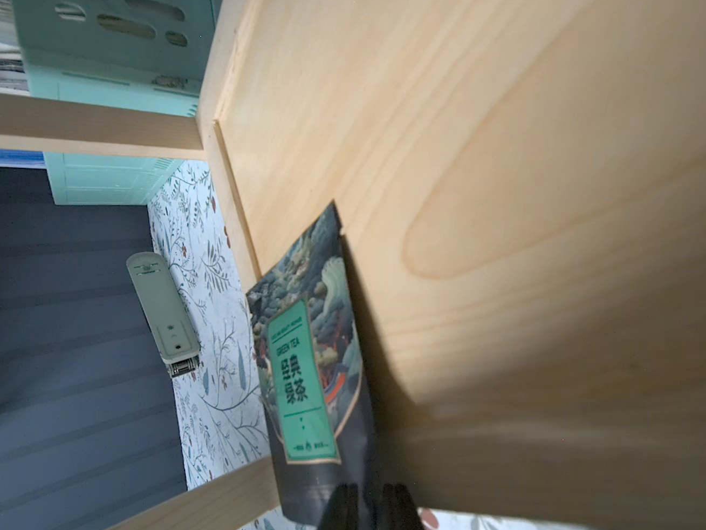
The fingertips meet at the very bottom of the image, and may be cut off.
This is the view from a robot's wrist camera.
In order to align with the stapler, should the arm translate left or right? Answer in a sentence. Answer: The stapler lies to the gripper's left.
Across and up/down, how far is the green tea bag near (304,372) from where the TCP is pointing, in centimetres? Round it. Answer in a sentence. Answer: You point straight at the green tea bag after moving 2 centimeters left and 2 centimeters up.
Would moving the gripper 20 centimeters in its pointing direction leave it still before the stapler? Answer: yes
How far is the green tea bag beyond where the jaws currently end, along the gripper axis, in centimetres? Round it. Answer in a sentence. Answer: The along-axis distance from the fingertips to the green tea bag works out to 3 centimeters.
